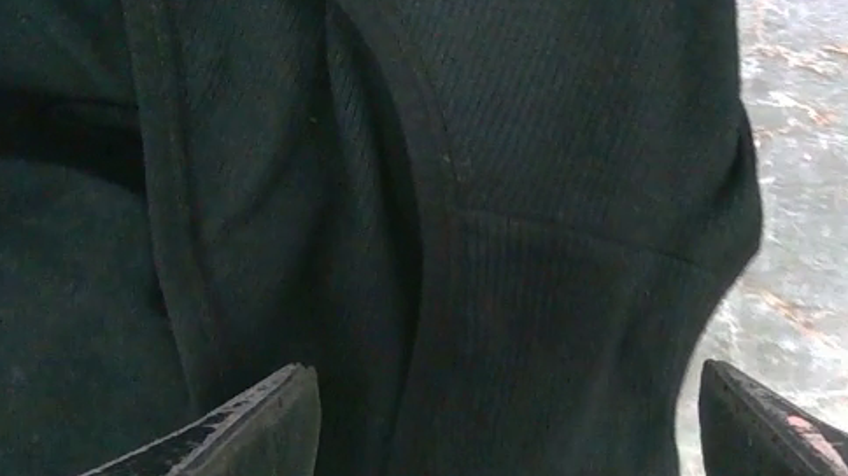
the black garment at x=403, y=53 side relative to gripper (left/right) ... left
the black garment at x=403, y=53 camera range ... 5.8 inches
